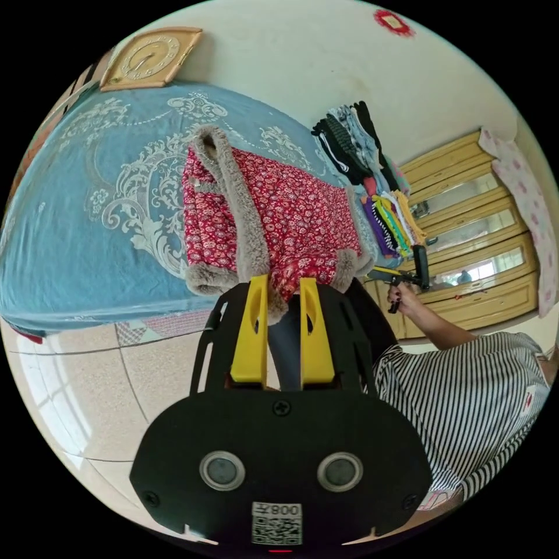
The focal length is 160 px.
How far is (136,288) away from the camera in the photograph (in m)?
0.231

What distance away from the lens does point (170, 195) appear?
289 mm

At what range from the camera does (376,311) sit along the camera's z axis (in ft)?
1.803

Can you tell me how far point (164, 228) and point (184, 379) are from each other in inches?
31.14

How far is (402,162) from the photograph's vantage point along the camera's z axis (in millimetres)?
1299

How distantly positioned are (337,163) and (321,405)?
1.173 m

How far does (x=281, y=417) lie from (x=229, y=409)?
0.018 m

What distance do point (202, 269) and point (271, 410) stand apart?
0.861 feet

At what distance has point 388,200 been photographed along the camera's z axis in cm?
92.6

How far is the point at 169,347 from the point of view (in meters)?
0.688

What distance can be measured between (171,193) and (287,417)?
0.439 meters

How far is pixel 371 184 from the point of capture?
1.179 meters

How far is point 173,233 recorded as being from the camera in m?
0.285

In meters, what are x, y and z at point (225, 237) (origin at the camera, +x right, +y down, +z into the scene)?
(-0.108, -0.089, 0.295)

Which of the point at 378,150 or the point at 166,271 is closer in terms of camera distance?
the point at 166,271

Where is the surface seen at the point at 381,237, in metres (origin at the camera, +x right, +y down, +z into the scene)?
(0.688, -0.323, 0.983)

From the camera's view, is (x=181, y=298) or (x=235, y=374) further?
(x=181, y=298)

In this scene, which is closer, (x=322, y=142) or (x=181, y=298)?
(x=181, y=298)

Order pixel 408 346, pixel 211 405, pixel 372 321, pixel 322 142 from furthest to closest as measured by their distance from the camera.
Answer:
1. pixel 408 346
2. pixel 322 142
3. pixel 372 321
4. pixel 211 405

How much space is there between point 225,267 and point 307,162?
77.4cm

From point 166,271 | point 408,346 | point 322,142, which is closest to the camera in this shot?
point 166,271

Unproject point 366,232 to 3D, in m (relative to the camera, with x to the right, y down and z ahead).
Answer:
(0.537, -0.330, 0.931)

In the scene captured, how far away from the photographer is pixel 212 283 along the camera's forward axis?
0.895 ft
